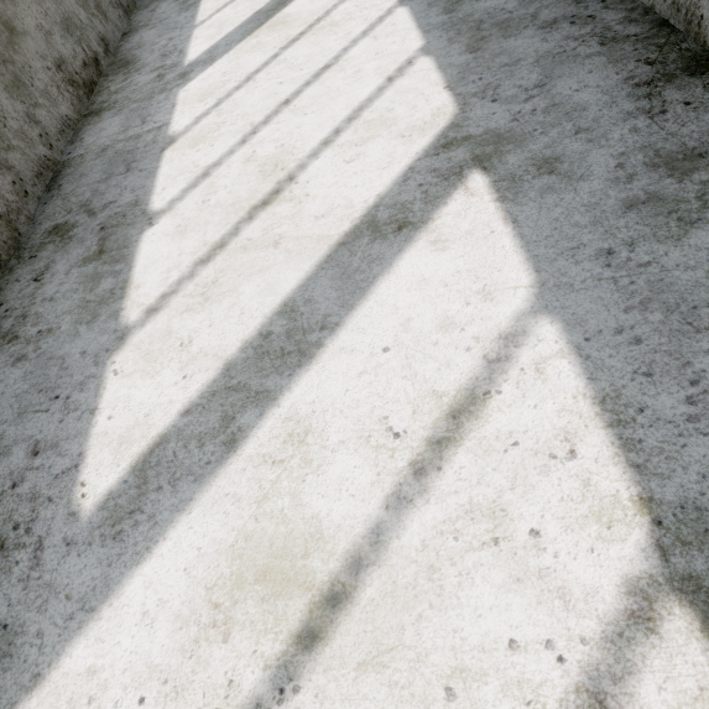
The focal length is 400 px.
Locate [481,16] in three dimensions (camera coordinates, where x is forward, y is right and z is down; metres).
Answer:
(2.12, 0.71, -1.88)

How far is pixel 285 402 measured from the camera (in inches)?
50.3

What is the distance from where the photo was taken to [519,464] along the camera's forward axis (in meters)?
0.99

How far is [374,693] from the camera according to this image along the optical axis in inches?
34.0

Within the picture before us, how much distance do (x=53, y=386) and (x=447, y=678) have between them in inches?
65.9

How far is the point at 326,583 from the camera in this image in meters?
0.99

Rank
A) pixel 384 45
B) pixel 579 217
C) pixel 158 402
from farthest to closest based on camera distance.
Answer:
pixel 384 45
pixel 158 402
pixel 579 217

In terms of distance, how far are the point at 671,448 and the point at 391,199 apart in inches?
49.2

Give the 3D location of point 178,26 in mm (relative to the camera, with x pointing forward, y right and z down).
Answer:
(3415, -1518, -2848)

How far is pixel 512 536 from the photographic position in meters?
0.93

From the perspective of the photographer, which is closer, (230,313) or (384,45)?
(230,313)

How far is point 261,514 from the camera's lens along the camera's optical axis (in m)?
1.12

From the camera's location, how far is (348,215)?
163cm

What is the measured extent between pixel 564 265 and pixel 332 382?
0.83 m

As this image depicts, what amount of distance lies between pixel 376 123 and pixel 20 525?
213 centimetres

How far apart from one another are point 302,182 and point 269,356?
36.2 inches

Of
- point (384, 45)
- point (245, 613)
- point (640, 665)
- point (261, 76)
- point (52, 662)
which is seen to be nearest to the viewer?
point (640, 665)

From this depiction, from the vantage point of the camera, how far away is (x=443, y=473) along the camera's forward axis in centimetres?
104

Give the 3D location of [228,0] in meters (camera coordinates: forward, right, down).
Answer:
(3.41, -1.10, -3.09)

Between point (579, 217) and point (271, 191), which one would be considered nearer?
point (579, 217)

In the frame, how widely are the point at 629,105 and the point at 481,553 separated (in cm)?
173

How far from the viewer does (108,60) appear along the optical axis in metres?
3.44

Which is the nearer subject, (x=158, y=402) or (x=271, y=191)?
(x=158, y=402)
